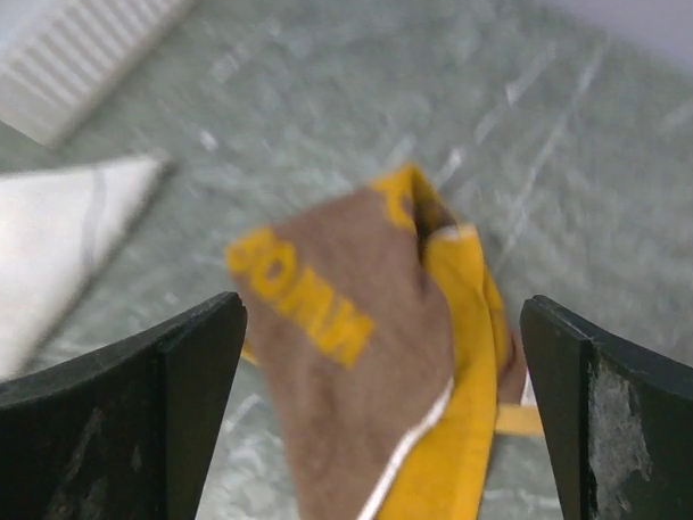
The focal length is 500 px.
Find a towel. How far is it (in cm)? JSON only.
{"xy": [382, 346], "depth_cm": 29.6}
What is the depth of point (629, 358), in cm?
9.1
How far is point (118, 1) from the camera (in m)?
0.414
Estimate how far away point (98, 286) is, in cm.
37.3
